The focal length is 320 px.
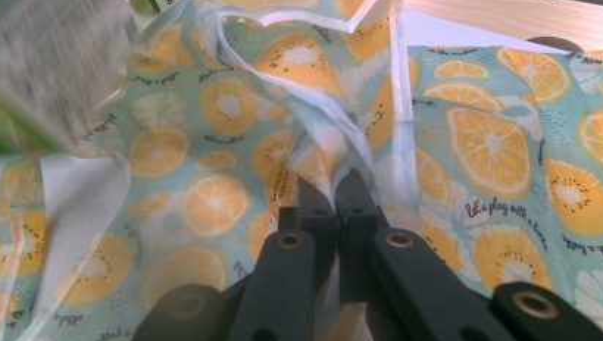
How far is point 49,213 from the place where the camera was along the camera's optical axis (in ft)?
0.801

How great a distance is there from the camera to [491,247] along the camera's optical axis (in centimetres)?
16.5

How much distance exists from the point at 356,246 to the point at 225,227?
0.145 m

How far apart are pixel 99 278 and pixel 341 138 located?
0.188 metres

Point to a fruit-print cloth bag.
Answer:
[502, 141]

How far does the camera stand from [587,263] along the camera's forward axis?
0.163m

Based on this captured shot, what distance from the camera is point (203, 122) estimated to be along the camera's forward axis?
243 mm

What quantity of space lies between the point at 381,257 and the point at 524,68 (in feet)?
0.789

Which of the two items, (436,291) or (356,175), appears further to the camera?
(356,175)

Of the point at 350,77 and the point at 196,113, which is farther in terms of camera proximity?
the point at 196,113

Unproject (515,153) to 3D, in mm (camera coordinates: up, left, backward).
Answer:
(10, -128, -191)

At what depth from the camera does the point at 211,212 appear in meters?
0.217

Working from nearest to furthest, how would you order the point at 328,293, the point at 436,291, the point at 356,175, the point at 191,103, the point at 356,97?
1. the point at 436,291
2. the point at 328,293
3. the point at 356,175
4. the point at 356,97
5. the point at 191,103

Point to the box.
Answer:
(53, 60)

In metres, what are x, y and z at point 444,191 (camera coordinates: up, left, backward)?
(-0.012, -0.080, -0.178)

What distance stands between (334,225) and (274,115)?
0.174m

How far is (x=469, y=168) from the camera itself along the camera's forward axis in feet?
0.595

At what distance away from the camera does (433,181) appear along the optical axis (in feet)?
0.594

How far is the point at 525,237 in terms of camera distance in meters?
0.164
